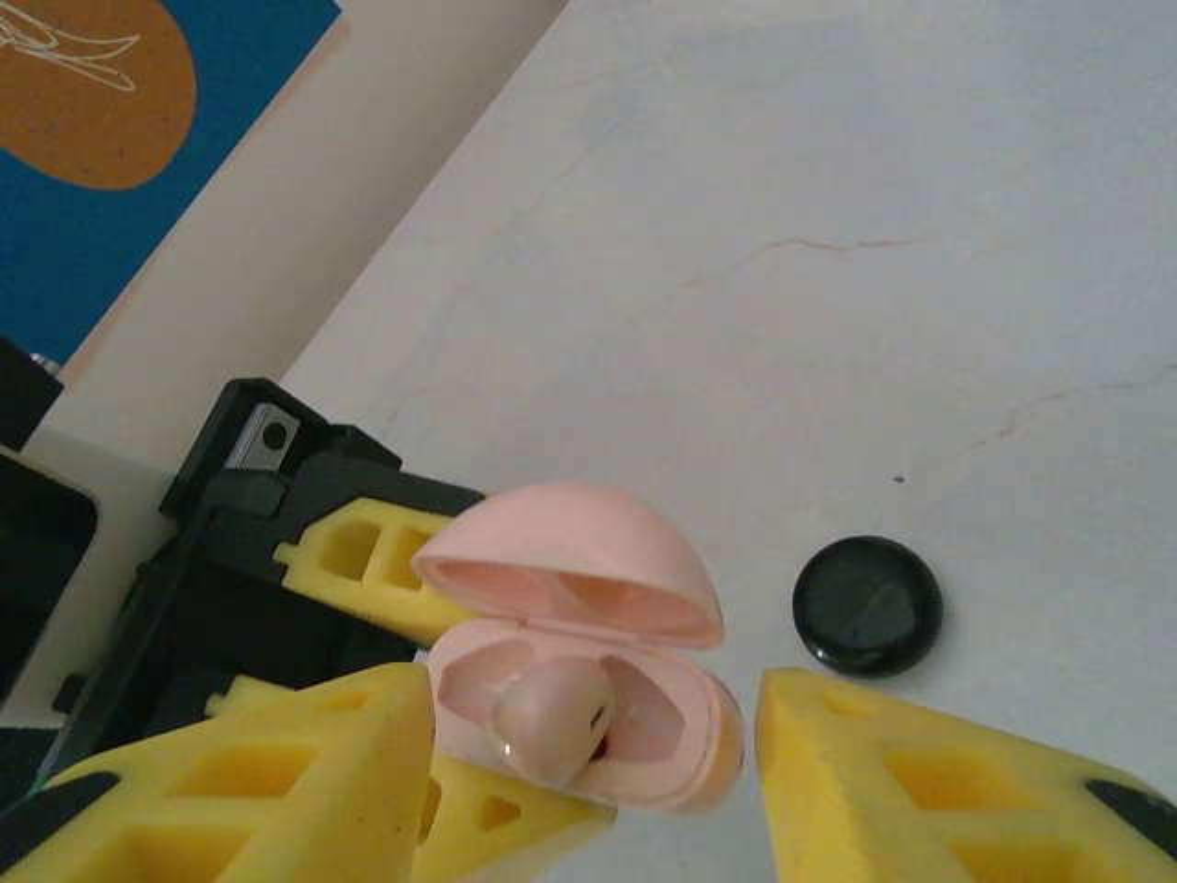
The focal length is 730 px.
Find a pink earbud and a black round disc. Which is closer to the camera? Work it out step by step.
Pink earbud: pixel (548, 723), depth ≈ 8.9 cm
Black round disc: pixel (868, 604), depth ≈ 24.2 cm
Depths: 8.9 < 24.2
Answer: pink earbud
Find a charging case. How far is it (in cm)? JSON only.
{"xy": [672, 745], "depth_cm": 9.2}
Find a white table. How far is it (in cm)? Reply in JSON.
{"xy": [828, 221], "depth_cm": 35.9}
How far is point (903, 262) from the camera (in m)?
0.32
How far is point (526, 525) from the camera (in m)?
0.10
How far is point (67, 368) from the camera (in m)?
0.60
